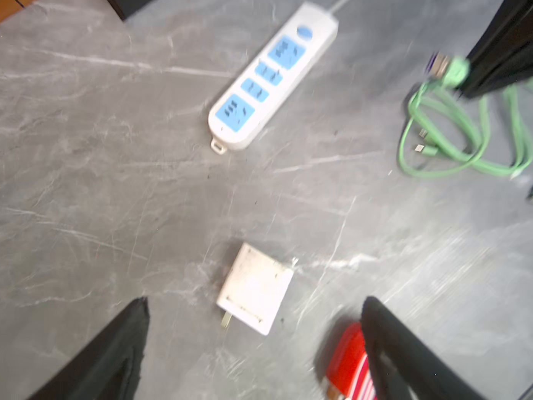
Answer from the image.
Operator: How far forward of the tool tip is the power strip @ x=254, y=96, along the tool axis? Reply in plain English.
Robot: Roughly 22.3 cm ahead of the tips.
Operator: My fingers vs the white charger block @ x=257, y=281: how far apart, left to right? Reply in plain English.
Robot: Close to 0.1 cm right.
Operator: In the image from the wrist camera, what shift lines the gripper up on the power strip @ x=254, y=96? Reply in plain English.
Robot: Just 0.2 cm left and 2.4 cm up.
Operator: Along the gripper's forward direction, how far do the fingertips have left to the white charger block @ x=257, y=281? Reply in plain English.
Robot: That'd be 10.1 cm.
